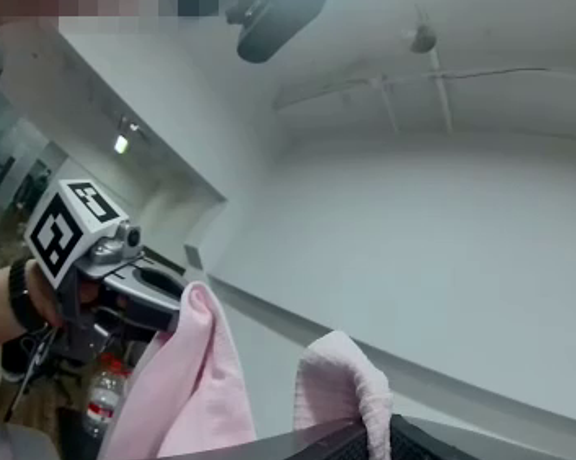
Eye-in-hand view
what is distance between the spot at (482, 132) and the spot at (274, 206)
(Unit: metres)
1.81 m
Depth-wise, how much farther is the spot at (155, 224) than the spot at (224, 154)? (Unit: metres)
2.13 m
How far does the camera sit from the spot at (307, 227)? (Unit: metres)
1.86 m
